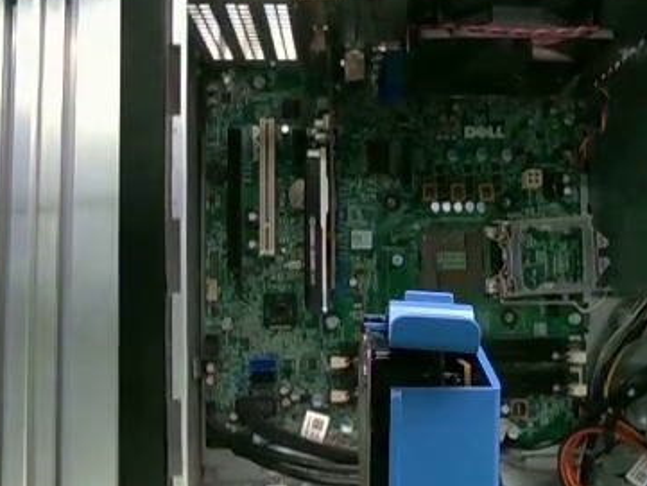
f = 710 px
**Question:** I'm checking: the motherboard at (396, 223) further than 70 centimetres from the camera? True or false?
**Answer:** false

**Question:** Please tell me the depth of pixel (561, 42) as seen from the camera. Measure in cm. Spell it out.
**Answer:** thirty-three centimetres

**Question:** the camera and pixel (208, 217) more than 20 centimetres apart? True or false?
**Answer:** true

